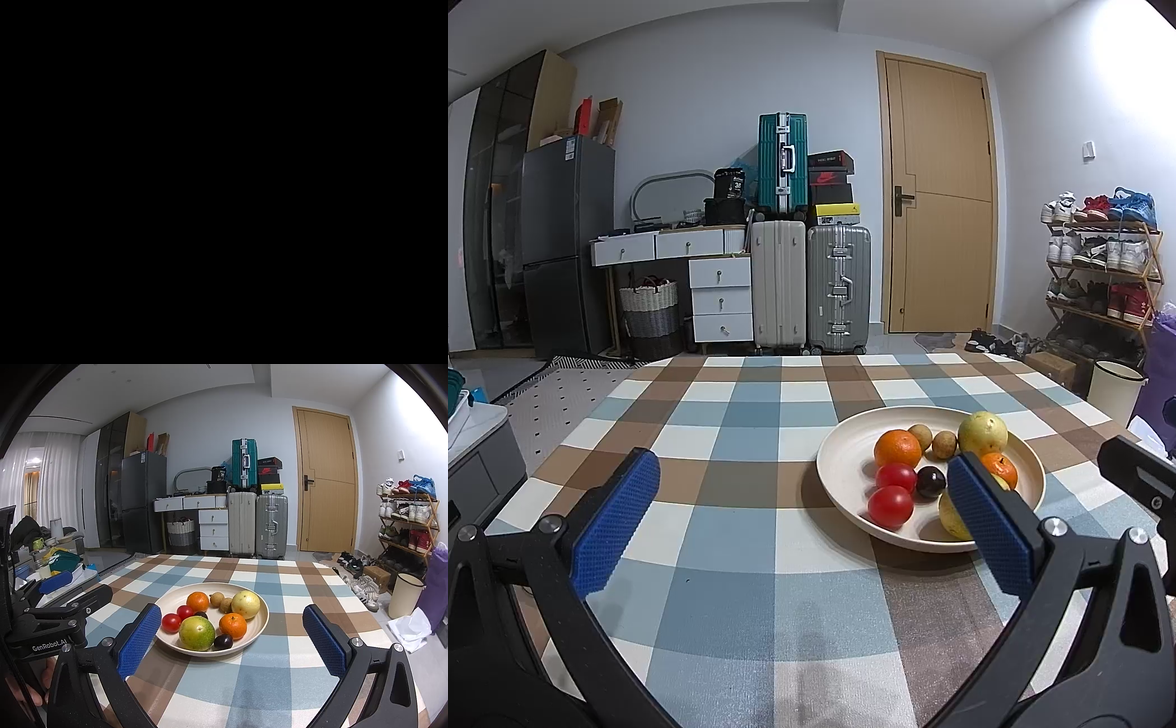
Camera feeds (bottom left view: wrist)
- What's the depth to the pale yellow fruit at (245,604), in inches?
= 11.4
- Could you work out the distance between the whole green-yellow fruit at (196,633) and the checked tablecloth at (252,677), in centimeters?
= 9.7
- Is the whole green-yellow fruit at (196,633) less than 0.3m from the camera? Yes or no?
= yes
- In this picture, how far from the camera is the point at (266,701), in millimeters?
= 149
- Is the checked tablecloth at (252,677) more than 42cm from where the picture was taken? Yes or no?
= no
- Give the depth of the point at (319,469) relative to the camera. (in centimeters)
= 244.9
